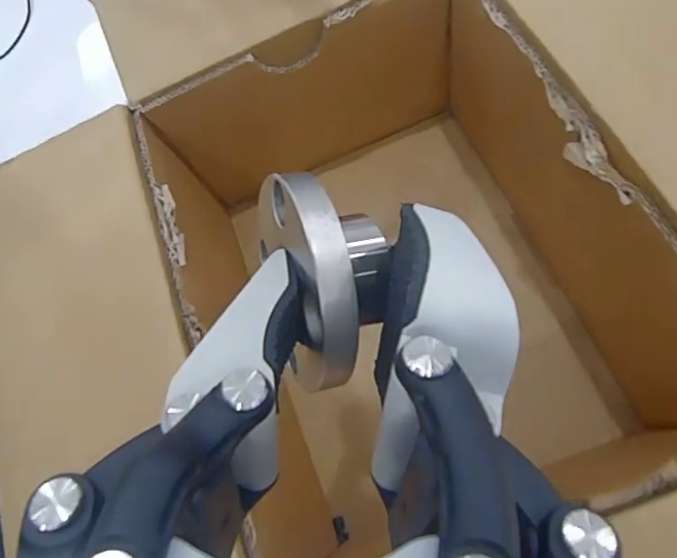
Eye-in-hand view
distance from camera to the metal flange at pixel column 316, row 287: 11 cm
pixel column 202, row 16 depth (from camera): 31 cm
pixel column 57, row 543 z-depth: 7 cm
